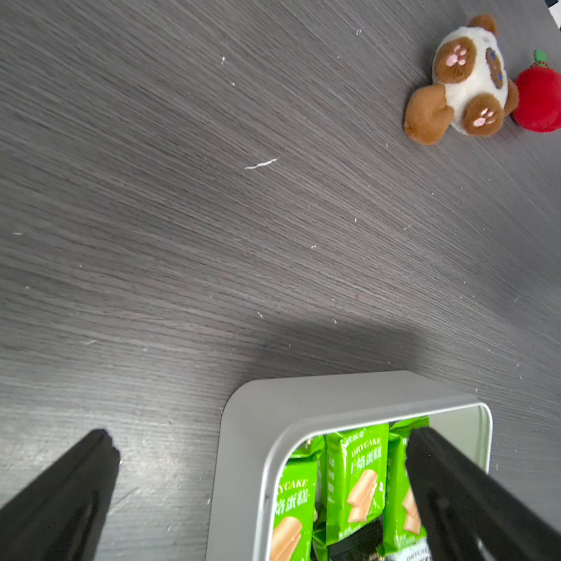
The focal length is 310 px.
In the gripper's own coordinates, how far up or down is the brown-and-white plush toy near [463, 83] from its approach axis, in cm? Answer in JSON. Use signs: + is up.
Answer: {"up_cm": 10.1}
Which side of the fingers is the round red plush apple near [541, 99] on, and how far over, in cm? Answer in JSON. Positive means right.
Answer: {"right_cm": 28.6}
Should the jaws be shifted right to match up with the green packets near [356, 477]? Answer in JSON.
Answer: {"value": true}
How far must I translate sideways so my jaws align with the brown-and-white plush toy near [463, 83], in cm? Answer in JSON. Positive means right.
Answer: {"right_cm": 16.2}
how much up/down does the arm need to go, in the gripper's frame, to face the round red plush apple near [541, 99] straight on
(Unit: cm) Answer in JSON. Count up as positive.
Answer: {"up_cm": 9.2}
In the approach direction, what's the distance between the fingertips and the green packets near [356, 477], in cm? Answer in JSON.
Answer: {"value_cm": 5.3}
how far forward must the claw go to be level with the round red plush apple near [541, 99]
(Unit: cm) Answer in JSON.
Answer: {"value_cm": 28.5}
